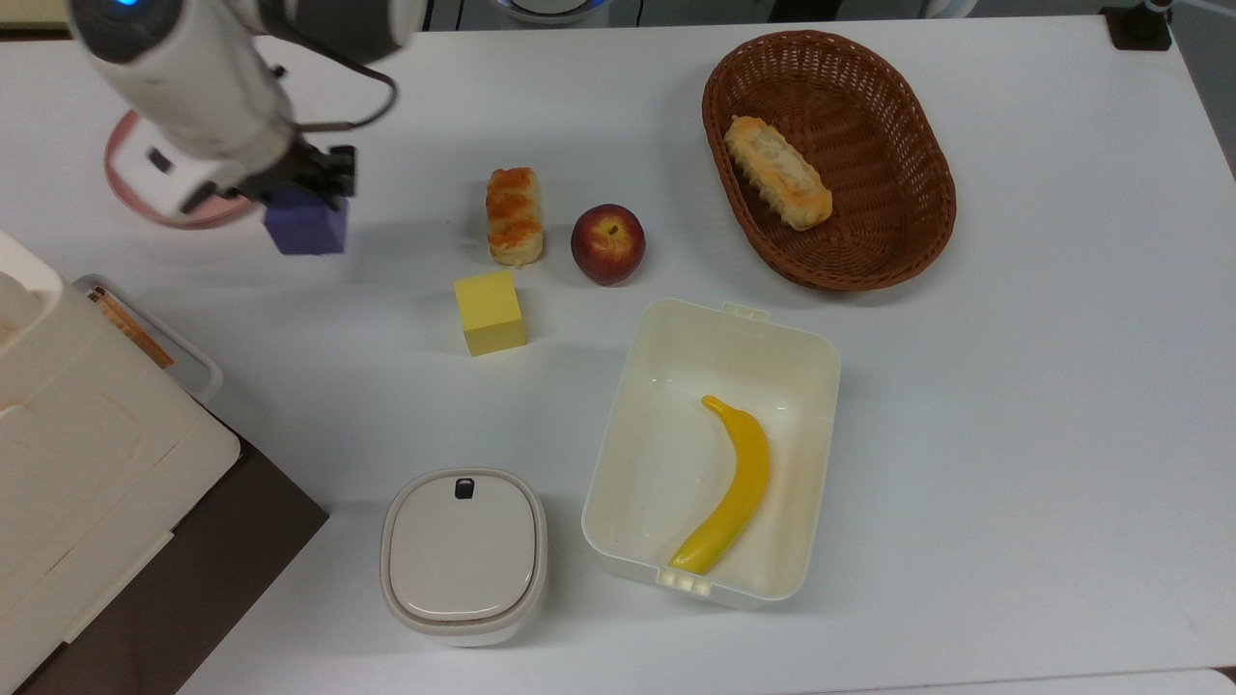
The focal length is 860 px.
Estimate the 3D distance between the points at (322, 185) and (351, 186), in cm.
2.8
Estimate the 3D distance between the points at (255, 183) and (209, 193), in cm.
5.4
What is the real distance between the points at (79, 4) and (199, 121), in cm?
9.1
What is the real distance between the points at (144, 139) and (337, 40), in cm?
17.8
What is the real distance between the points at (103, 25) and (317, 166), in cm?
25.1
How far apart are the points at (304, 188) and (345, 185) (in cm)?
3.4
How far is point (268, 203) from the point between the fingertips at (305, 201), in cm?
3.7
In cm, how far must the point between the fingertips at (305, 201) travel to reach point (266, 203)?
4.0
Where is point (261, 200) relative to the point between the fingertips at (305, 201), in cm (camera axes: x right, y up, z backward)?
-2.7, -0.6, 3.9
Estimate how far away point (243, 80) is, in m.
0.55
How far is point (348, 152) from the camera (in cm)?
73.5
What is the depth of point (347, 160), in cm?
73.5
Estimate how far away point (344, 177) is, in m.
0.73
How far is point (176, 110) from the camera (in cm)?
53.1
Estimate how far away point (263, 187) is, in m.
0.69
